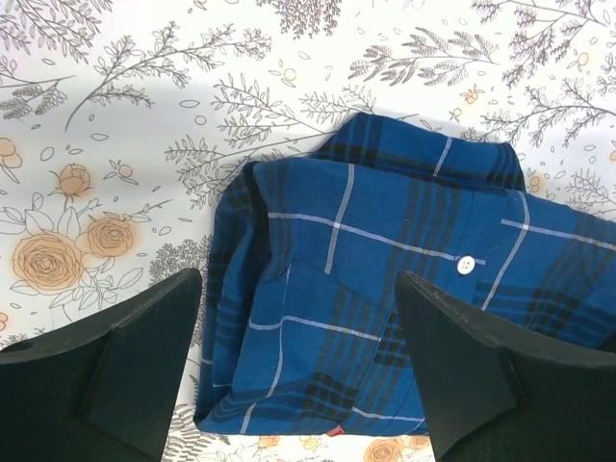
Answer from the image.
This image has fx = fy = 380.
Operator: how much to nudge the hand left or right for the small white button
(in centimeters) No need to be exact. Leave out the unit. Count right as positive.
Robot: 11
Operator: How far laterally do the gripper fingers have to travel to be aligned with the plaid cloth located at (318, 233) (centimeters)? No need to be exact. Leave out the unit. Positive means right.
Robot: 1
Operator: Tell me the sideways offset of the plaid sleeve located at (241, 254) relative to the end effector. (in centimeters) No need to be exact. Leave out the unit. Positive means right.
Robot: -3
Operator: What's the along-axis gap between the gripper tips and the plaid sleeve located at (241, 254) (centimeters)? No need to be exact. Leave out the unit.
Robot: 5
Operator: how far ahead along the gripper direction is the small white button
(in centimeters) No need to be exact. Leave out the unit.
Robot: 6
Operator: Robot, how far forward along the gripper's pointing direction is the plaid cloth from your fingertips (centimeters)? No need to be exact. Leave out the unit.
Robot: 6
